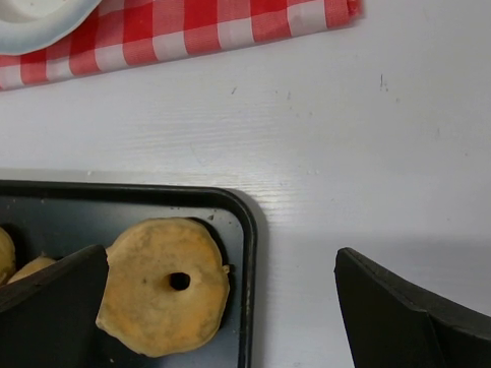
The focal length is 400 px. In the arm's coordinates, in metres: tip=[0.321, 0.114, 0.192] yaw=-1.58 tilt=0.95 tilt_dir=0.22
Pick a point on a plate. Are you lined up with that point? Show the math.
Plate: pixel (12, 11)
Spot straight below the gripper: (297, 236)
Gap right in the image ≈ -0.263 m
Gap up in the image ≈ 0.212 m
Image right, in the arm's axes = (cos(yaw), sin(yaw)) = (cos(-1.58), sin(-1.58)) = (-0.009, -1.000)
Image up, in the arm's axes = (-sin(yaw), cos(yaw)) = (1.000, -0.009)
Move = gap right · image right + gap up · image up = -0.263 · (-0.009, -1.000) + 0.212 · (1.000, -0.009) = (0.214, 0.261) m
Target = tip + move = (0.321, 0.114) + (0.214, 0.261) = (0.535, 0.375) m
Length of the move = √(0.214² + 0.261²) = 0.338 m
Lined up (within 0.02 m)? 0.338 ≥ 0.02, so no
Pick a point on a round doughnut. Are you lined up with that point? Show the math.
Round doughnut: pixel (166, 296)
Spot straight below the gripper: (297, 236)
Gap right in the image ≈ -0.097 m
Gap up in the image ≈ -0.046 m
Image right, in the arm's axes = (cos(yaw), sin(yaw)) = (cos(-1.58), sin(-1.58)) = (-0.009, -1.000)
Image up, in the arm's axes = (-sin(yaw), cos(yaw)) = (1.000, -0.009)
Move = gap right · image right + gap up · image up = -0.097 · (-0.009, -1.000) + (-0.046) · (1.000, -0.009) = (-0.045, 0.097) m
Target = tip + move = (0.321, 0.114) + (-0.045, 0.097) = (0.276, 0.211) m
Length of the move = √((-0.045)² + 0.097²) = 0.107 m
Lined up (within 0.02 m)? 0.107 ≥ 0.02, so no
